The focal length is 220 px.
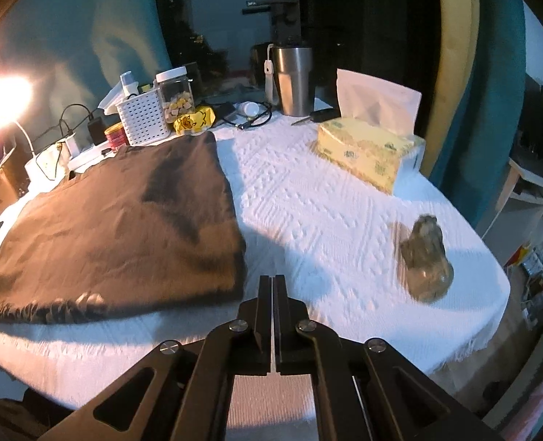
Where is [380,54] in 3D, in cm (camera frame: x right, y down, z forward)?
(30.4, -46.7, 44.3)

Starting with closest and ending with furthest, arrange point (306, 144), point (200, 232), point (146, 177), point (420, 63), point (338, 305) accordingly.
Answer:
point (338, 305), point (200, 232), point (146, 177), point (306, 144), point (420, 63)

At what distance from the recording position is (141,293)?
15.8 centimetres

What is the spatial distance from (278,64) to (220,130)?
0.18 m

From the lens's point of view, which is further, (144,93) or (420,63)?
(420,63)

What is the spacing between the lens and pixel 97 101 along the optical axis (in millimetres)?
375

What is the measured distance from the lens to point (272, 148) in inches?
12.79

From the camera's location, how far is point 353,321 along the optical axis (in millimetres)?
139

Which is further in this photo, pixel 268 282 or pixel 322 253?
pixel 322 253

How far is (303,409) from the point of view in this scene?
0.10 metres

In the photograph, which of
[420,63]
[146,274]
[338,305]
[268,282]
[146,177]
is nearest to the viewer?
[268,282]

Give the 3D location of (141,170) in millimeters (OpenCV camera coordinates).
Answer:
(-190, -73, 281)

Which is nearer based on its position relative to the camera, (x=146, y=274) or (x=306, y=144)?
(x=146, y=274)

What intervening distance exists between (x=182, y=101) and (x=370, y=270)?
439 mm

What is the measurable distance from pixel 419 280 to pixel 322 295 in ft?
0.25

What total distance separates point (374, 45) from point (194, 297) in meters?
0.70

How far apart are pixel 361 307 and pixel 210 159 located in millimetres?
258

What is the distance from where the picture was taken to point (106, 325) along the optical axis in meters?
0.14

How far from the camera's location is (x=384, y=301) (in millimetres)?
145

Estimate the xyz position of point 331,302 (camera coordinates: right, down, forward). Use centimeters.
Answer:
(4.3, 6.0, 15.1)

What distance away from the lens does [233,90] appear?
58.7 centimetres

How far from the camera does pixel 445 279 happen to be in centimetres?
11.9

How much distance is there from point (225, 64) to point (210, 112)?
26.6cm
